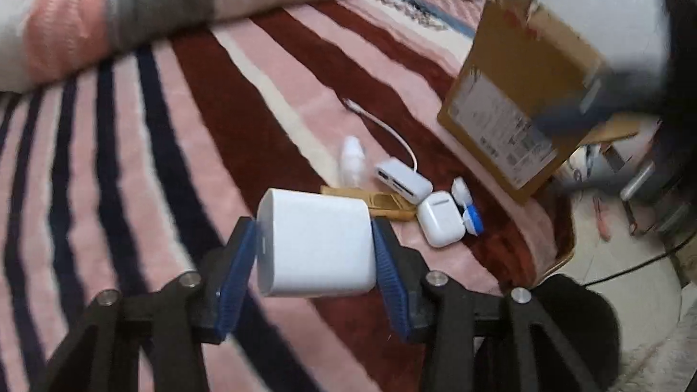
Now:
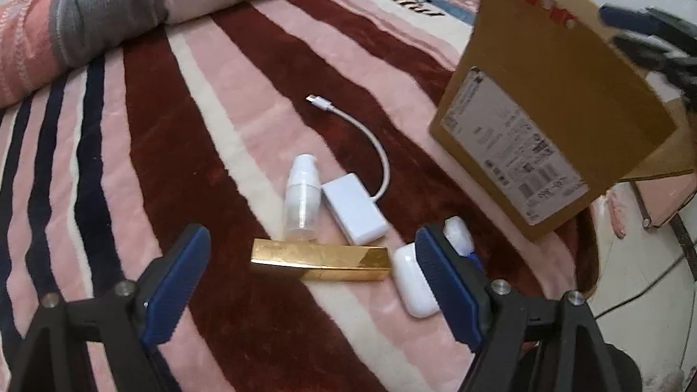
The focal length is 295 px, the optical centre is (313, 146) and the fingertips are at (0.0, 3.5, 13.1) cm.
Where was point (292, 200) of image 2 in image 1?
[348, 167]
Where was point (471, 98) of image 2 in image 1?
[471, 90]
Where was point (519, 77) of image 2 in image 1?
[505, 76]
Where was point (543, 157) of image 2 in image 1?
[523, 130]
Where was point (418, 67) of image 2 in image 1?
[428, 72]
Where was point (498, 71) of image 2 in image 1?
[490, 70]
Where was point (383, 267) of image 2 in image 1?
[410, 210]
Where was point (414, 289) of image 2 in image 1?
[434, 226]
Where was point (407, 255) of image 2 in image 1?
[427, 204]
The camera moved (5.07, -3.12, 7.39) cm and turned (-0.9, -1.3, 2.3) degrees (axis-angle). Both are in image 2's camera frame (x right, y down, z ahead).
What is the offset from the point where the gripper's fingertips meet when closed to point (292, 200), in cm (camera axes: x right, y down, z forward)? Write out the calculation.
In image 1: (348, 167)
Lens distortion: small
Corrected for the turn = (348, 167) rotated by (0.9, 1.3, -2.3) degrees = (355, 161)
Disparity in x = 355 - 292 = 63 px
Pixels from centre = 355 - 313 = 42 px
Depth = (focal length * move right - pixels from centre * move ahead) / disparity = (295 * 5.07 - 42 * 7.39) / 63 = (1495.65 - 310.38) / 63 = 1185.27 / 63 = 18.8 cm
Right of the camera = (x - centre x) * depth / focal length = (292 - 313) * 18.8 / 295 = -1.3 cm
Down from the camera = (y - centre y) * depth / focal length = (200 - 146) * 18.8 / 295 = 3.4 cm
From the fingertips = (right, down, depth) - fingertips = (-1.3, 3.4, 18.8) - (0.0, 3.5, 13.1) = (-1.3, -0.1, 5.7) cm
Would closing now pinch that exact spot? no
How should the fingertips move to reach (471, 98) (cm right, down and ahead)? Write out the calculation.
In image 1: (471, 90)
Lens distortion: too large to triangulate
Depth by eye ~ 20.6 cm
Right of the camera ~ 12.5 cm
Down from the camera ~ -3.8 cm
From the fingertips = (right, down, depth) - fingertips = (12.5, -3.8, 20.6) - (0.0, 3.5, 13.1) = (12.5, -7.3, 7.5) cm
Would closing now pinch that exact spot? no
